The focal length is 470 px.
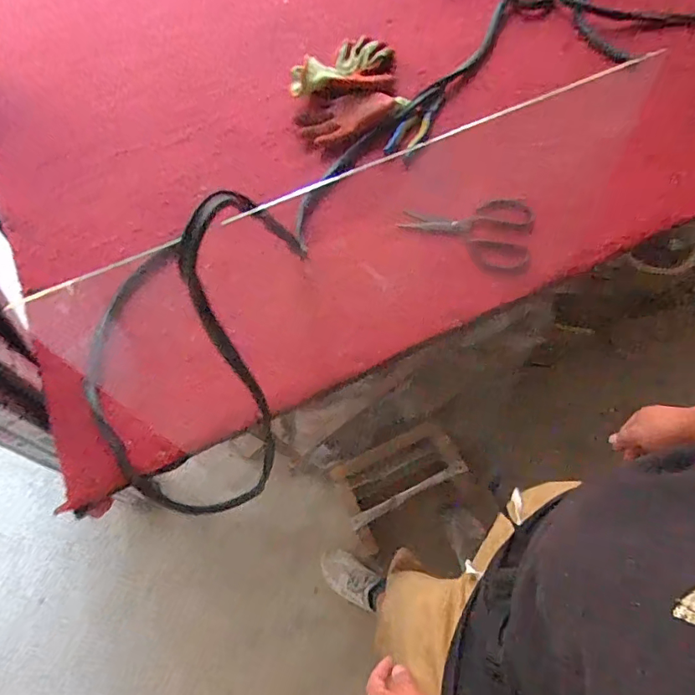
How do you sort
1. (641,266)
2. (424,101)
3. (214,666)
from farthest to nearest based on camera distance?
1. (641,266)
2. (214,666)
3. (424,101)

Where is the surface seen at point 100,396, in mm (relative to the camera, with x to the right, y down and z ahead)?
(-352, 70, 669)

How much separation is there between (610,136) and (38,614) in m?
1.83

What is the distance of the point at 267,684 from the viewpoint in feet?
4.05

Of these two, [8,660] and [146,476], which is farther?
[8,660]

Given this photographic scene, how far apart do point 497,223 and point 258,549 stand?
42.18 inches

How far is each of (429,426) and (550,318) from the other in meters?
0.46

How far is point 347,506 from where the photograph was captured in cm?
131.6

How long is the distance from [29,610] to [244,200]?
152.9cm

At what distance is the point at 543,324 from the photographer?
127.4cm

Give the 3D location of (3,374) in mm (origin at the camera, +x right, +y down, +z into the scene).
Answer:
(-474, 38, 646)

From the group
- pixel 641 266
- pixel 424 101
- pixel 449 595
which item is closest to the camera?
pixel 449 595

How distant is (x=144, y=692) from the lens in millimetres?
1264

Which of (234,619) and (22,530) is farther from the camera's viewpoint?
(22,530)

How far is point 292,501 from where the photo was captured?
1.33 metres

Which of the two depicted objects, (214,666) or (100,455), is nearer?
(100,455)

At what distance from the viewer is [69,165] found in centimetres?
89.4

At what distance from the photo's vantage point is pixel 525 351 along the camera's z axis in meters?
1.32

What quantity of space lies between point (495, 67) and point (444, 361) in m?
0.70

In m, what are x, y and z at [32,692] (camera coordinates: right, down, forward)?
(-0.866, 0.946, 1.285)

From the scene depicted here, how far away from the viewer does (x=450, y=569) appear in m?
1.26

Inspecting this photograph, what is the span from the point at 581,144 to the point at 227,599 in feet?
4.51

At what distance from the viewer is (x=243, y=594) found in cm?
130.2
